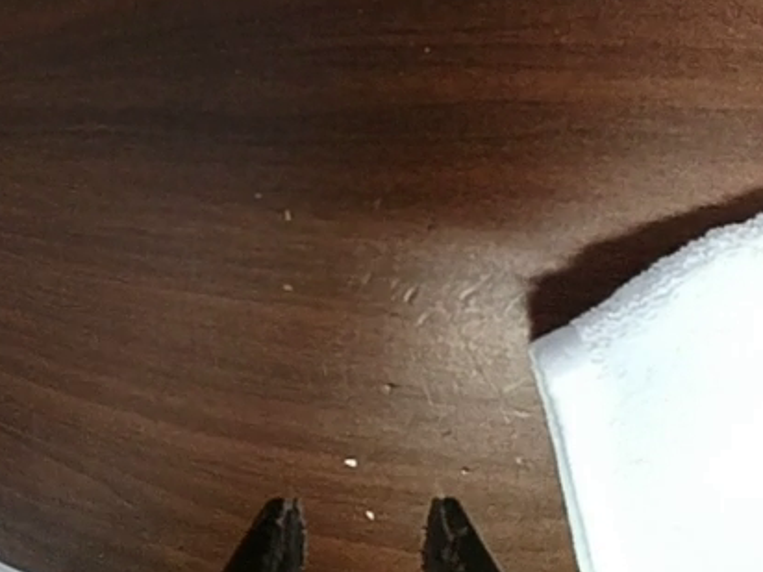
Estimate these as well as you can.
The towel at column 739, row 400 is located 11.5 cm from the end effector's fingertips.
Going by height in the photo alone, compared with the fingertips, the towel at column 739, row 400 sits higher.
